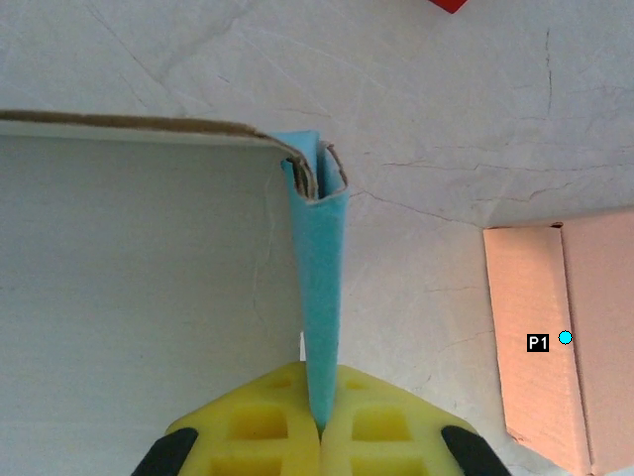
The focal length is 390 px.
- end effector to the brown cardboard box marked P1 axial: 5.0 cm
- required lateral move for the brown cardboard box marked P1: right
